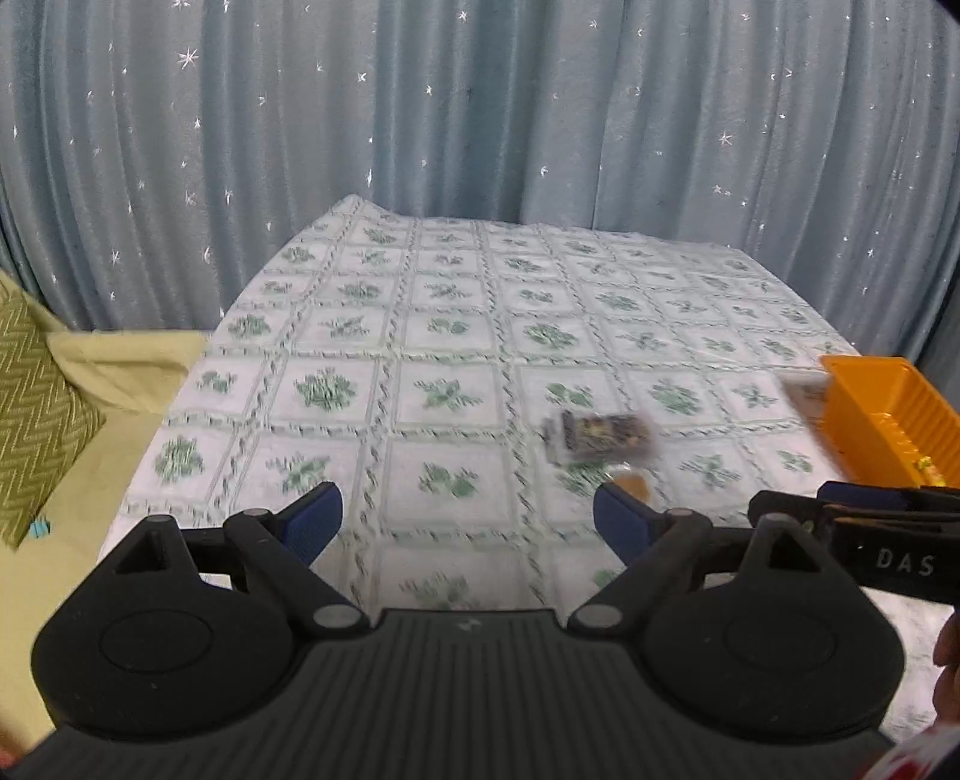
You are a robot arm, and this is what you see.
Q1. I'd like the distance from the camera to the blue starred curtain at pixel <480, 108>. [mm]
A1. 669 mm or so.

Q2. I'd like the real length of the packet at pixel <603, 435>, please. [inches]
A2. Around 3.2 in long.

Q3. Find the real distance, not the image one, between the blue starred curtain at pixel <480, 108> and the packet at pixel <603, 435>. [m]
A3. Best guess: 0.624 m.

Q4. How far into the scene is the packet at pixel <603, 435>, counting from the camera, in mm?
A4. It's about 308 mm away.

